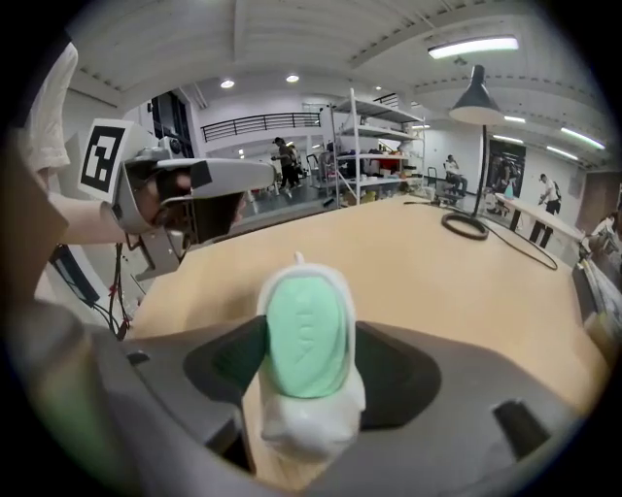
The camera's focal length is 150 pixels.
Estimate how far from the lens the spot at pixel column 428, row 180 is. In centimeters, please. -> Around 313.1 cm.
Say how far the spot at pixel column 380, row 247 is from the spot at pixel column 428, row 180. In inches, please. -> Somewhere around 179.1 in.
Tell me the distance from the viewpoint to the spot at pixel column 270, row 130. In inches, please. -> Roughly 253.7 in.
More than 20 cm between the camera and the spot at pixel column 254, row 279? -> yep
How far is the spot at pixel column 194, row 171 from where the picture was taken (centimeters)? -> I'd say 9.6 cm.
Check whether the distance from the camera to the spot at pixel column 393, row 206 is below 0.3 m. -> nope
